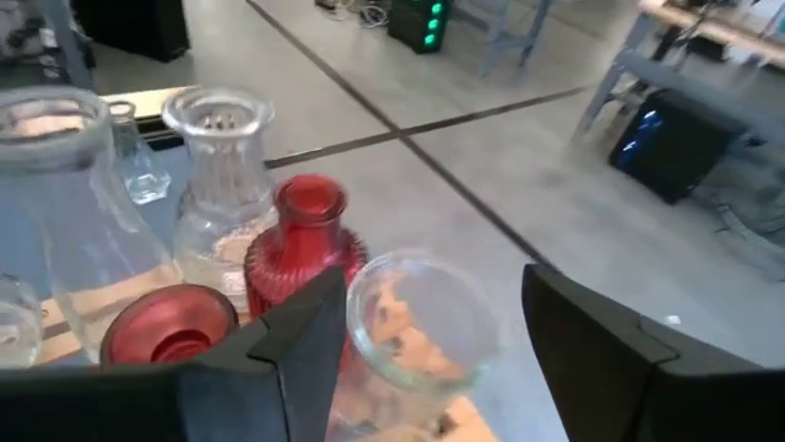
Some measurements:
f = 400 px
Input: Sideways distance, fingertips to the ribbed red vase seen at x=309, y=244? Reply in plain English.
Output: Relative to the jaws, the side-to-side position of the ribbed red vase seen at x=309, y=244 is 4.5 centimetres left.
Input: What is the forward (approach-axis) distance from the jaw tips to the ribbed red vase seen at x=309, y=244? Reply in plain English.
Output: The approach-axis offset between the TCP and the ribbed red vase seen at x=309, y=244 is 5.9 centimetres.
